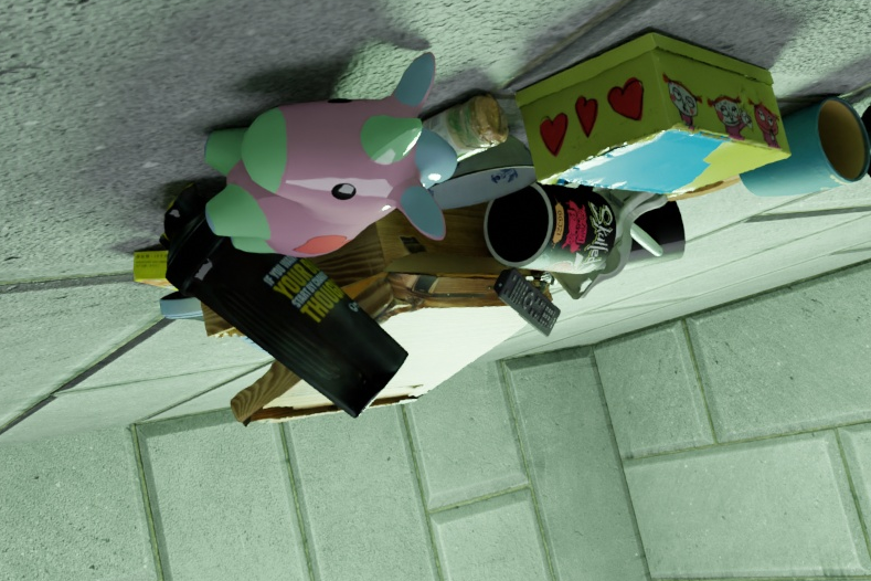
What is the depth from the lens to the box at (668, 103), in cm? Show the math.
Edge pixels: (527, 146), (772, 85)
Real size parallel to the image plane ~ 19.7 cm
Size in the image = sqrt((772 - 527)**2 + (146 - 85)**2) = 252 px
Focal length ~ 1010 px
Distance = focal length * real size / size in the image = 1010 * 19.7 / 252 = 79.0 cm
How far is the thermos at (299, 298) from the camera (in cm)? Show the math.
Edge pixels: (165, 211), (382, 390)
Real size parallel to the image plane ~ 22.9 cm
Size in the image = sqrt((382 - 165)**2 + (390 - 211)**2) = 281 px
Distance = focal length * real size / size in the image = 1010 * 22.9 / 281 = 82.3 cm
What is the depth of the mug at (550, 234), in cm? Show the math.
Edge pixels: (484, 223), (615, 234)
Real size parallel to the image plane ~ 12.4 cm
Size in the image = sqrt((615 - 484)**2 + (234 - 223)**2) = 131 px
Distance = focal length * real size / size in the image = 1010 * 12.4 / 131 = 95.6 cm
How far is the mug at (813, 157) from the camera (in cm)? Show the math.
Edge pixels: (740, 175), (868, 136)
Real size parallel to the image plane ~ 13.4 cm
Size in the image = sqrt((868 - 740)**2 + (175 - 136)**2) = 134 px
Distance = focal length * real size / size in the image = 1010 * 13.4 / 134 = 101.0 cm
